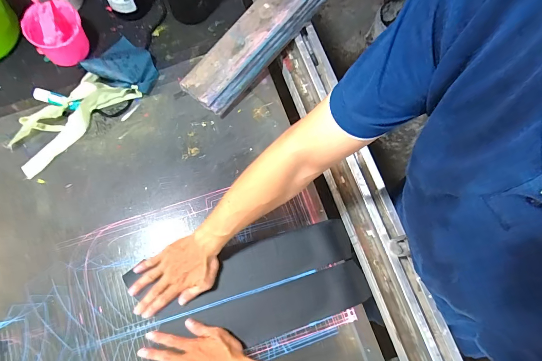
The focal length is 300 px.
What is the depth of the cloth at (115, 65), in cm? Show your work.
Endpoints: (84, 59), (150, 92)
Real span: about 15.8 cm
Apparent span = sqrt((150 - 84)^2 + (92 - 59)^2) = 74 px
Depth = focal length * real span / apparent span = 300 * 15.8 / 74 = 64.1 cm
